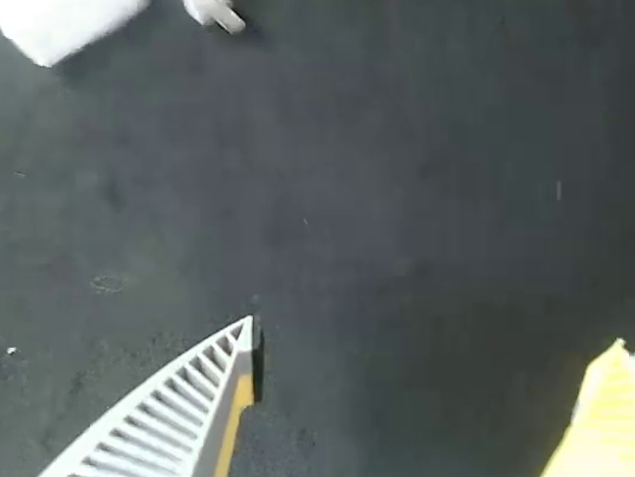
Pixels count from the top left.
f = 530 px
* **d(point x=308, y=453, point x=213, y=392) (centimeters):** 7.0
* **d(point x=21, y=26, point x=159, y=411) (centimeters):** 18.0
* **d(point x=273, y=150, point x=88, y=175) (centimeters):** 8.0
* **estimated depth of point x=477, y=79 (centimeters):** 18.4
